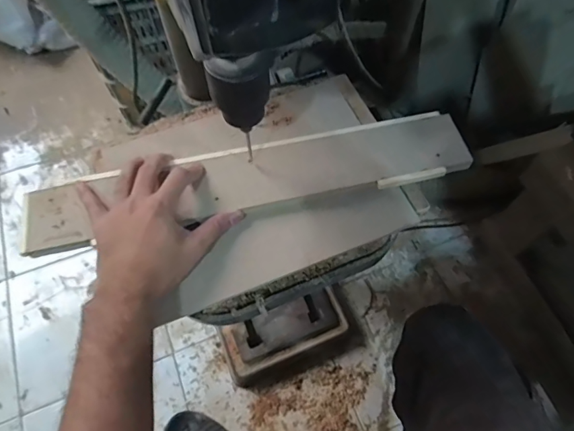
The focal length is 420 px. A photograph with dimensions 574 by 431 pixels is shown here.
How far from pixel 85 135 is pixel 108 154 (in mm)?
780

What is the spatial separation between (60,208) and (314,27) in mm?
329

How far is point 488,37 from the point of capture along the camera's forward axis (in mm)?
955

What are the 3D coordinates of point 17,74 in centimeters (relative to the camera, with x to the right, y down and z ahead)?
(-79.2, -41.4, 125.5)

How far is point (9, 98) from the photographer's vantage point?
1208 millimetres

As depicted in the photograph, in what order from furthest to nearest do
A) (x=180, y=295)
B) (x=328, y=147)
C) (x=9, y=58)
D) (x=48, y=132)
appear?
(x=9, y=58) > (x=48, y=132) > (x=328, y=147) > (x=180, y=295)

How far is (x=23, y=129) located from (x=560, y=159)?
50.33 inches

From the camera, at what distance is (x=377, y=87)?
3.422 feet

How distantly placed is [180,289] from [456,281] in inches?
29.23

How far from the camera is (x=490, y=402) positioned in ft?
1.547

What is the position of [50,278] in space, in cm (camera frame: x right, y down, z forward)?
(-53.7, 14.3, 96.9)

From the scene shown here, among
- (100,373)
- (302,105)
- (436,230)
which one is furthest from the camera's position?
(436,230)

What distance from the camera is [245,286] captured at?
1.364ft

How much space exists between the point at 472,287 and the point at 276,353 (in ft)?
1.543

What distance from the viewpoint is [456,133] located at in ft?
1.468

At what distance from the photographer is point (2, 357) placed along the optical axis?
873 millimetres

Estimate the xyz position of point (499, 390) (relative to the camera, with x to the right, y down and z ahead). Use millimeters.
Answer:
(252, 207, 483)

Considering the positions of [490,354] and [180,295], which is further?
[490,354]

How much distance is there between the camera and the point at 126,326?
31.6 centimetres

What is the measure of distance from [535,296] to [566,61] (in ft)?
1.919

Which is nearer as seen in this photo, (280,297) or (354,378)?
(280,297)

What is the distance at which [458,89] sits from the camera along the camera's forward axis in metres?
1.000

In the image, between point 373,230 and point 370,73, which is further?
point 370,73
